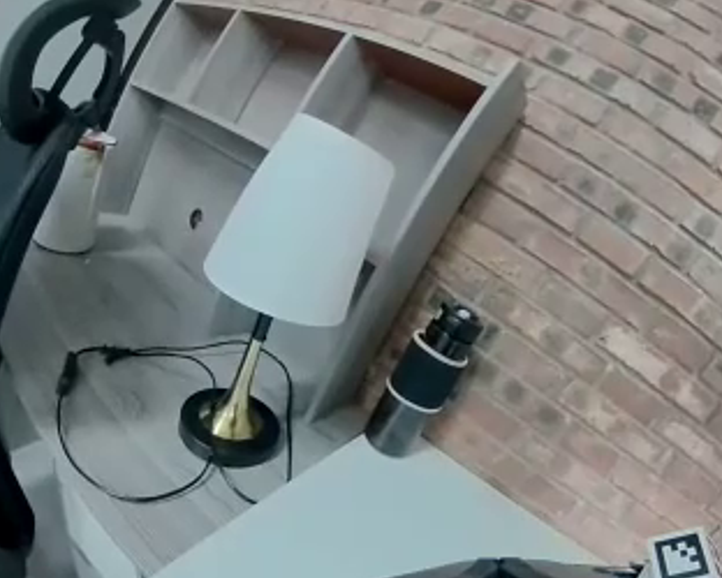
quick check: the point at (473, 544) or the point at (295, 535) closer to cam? point at (295, 535)
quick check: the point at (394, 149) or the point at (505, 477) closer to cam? point at (505, 477)
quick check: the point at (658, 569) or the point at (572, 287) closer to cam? point at (658, 569)
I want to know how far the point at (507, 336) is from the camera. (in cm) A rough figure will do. 53
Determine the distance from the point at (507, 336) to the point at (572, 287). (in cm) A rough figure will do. 13
